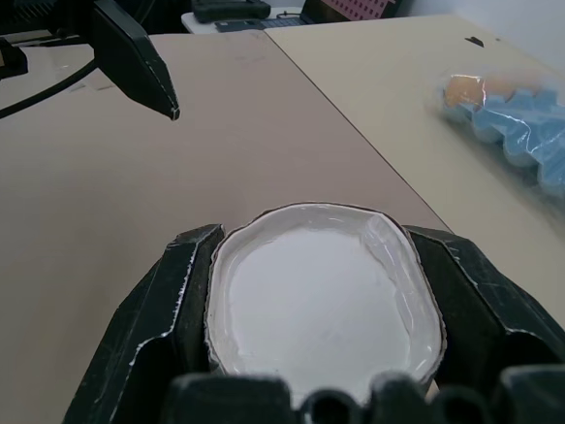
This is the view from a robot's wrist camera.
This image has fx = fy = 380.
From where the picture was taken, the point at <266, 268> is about 3.3 inches away.
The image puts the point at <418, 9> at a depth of 30.9 inches.
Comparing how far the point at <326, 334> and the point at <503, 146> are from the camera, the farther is the point at <503, 146>.
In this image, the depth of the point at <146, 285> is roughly 2.7 inches.
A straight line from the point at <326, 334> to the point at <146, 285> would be 1.4 inches long.
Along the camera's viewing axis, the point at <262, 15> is 40.3 inches out.
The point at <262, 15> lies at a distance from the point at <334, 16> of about 8.5 inches.
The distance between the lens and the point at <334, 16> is 36.2 inches.
